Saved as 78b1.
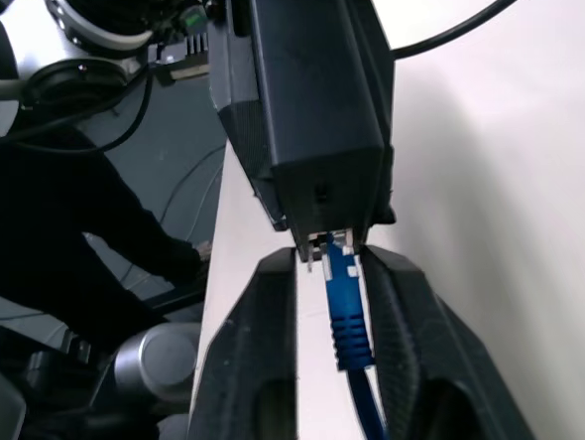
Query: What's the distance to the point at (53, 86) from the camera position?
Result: 24.1 cm.
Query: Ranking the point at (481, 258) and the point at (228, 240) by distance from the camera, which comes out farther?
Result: The point at (228, 240).
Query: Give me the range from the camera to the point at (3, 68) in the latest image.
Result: 23.4 cm.
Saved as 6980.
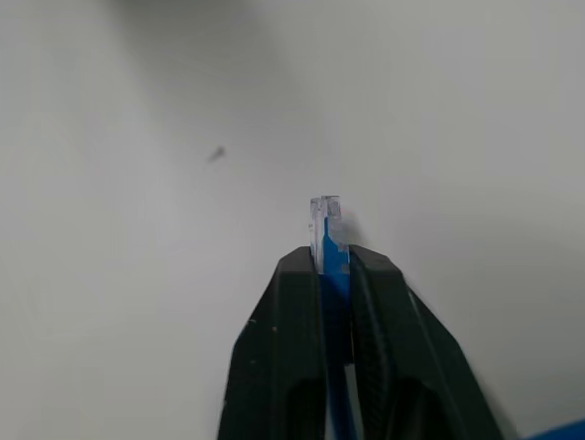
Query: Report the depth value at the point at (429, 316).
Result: 6.9 cm.
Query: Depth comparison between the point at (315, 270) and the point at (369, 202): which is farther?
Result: The point at (369, 202).
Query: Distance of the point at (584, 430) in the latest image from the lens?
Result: 8.0 cm.
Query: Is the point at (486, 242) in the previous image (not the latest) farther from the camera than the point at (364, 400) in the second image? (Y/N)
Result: Y.
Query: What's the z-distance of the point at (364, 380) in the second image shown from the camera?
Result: 7.3 cm.
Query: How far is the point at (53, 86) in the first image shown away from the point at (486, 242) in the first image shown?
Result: 27.2 cm.
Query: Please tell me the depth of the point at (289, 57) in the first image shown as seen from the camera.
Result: 7.6 cm.
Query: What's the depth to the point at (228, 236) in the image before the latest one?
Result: 28.1 cm.
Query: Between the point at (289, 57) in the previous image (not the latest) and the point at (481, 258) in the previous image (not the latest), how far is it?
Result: 17.0 cm.
